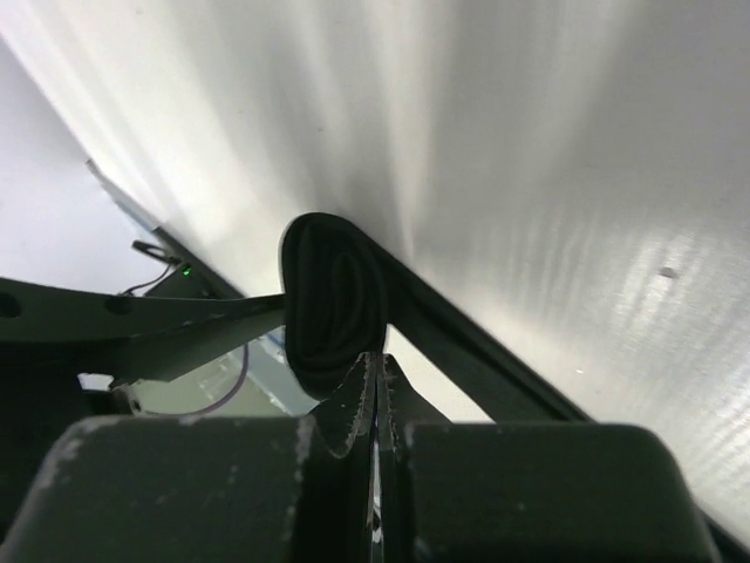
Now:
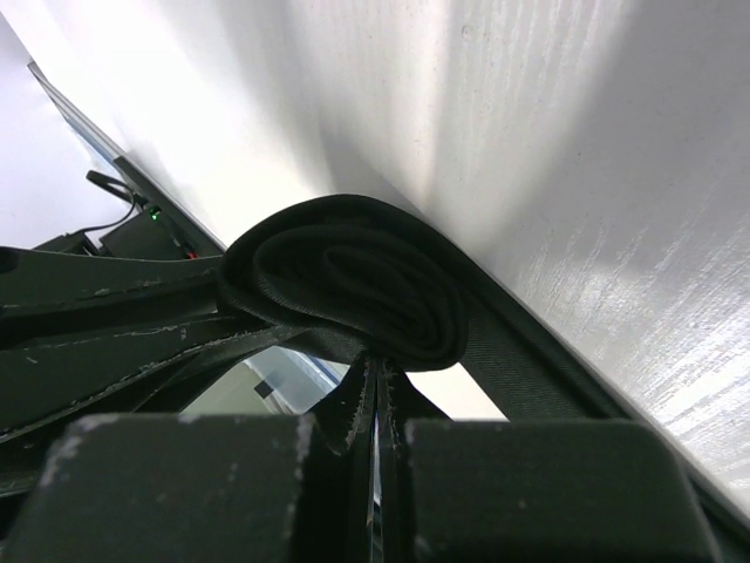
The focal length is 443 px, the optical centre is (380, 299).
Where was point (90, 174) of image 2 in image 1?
[135, 243]
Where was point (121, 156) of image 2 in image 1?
[159, 227]
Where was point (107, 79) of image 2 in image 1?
[145, 168]
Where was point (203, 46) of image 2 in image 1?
[206, 143]
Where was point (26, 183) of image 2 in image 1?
[84, 257]
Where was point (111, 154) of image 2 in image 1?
[151, 225]
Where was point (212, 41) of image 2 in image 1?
[211, 140]
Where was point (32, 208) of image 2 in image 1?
[89, 277]
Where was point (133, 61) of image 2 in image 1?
[162, 155]
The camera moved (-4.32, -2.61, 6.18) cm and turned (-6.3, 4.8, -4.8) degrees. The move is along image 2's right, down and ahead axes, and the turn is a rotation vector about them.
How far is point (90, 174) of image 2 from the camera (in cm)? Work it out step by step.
In image 1: (135, 243)
Lens distortion: too large to triangulate
Depth by eye ≈ 40.9 cm
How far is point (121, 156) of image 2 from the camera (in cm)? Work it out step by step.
In image 1: (159, 227)
Lens distortion: too large to triangulate
Depth by eye ≈ 44.3 cm
